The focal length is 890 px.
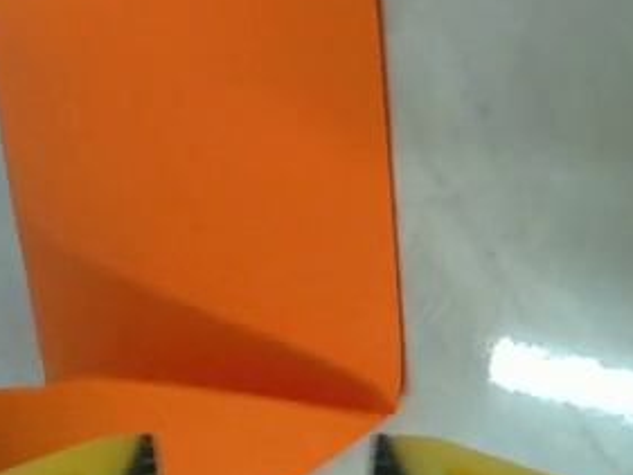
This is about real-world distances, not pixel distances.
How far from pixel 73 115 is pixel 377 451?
107mm

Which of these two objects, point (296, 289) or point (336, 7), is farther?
point (296, 289)

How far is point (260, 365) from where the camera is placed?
15.7cm

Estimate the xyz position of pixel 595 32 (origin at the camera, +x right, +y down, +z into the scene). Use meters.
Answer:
(0.032, -0.024, 0.102)

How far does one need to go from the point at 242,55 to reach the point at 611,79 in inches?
2.29

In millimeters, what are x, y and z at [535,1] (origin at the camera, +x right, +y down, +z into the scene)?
(26, -28, 105)

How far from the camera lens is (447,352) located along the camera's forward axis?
13.1cm

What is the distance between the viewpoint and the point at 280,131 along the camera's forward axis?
137mm

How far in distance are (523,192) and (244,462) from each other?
0.258 feet

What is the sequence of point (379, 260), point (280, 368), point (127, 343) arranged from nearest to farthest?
point (379, 260), point (280, 368), point (127, 343)

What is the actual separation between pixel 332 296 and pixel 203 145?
1.33 inches

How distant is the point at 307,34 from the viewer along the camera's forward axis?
0.128m

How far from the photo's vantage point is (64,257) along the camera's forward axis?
0.188 m

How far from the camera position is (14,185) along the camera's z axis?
0.193 m

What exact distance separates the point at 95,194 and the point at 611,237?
10.3cm

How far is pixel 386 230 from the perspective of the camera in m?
0.131

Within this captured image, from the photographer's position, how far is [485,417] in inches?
5.13

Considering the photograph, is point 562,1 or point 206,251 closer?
point 562,1

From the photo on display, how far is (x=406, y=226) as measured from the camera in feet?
0.420

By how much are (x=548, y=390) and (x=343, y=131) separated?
0.045 metres

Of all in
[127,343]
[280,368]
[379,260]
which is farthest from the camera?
[127,343]

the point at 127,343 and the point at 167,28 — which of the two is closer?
the point at 167,28

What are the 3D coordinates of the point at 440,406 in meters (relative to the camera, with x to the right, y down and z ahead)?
(0.018, 0.025, 0.135)
